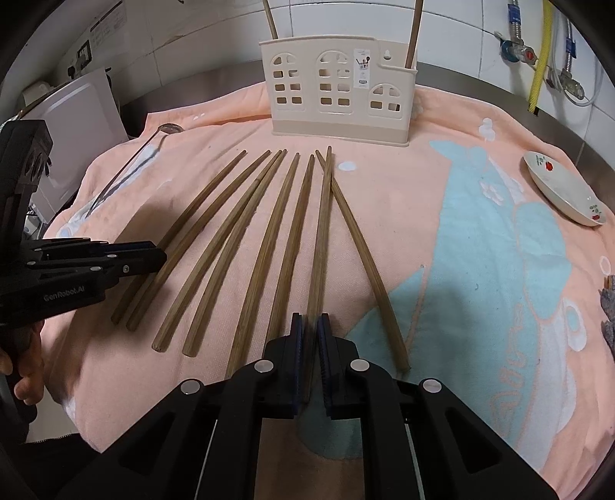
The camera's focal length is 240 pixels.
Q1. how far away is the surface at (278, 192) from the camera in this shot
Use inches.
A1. In this image, the depth of the surface at (278, 192) is roughly 8.2 inches.

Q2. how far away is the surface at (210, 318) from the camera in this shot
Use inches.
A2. In this image, the depth of the surface at (210, 318) is roughly 5.2 inches.

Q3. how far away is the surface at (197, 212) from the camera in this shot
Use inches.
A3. In this image, the depth of the surface at (197, 212) is roughly 7.9 inches.

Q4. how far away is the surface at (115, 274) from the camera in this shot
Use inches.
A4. In this image, the depth of the surface at (115, 274) is roughly 4.4 inches.

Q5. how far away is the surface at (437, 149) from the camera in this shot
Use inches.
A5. In this image, the depth of the surface at (437, 149) is roughly 10.3 inches.

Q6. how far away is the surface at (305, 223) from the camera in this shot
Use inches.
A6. In this image, the depth of the surface at (305, 223) is roughly 7.0 inches.

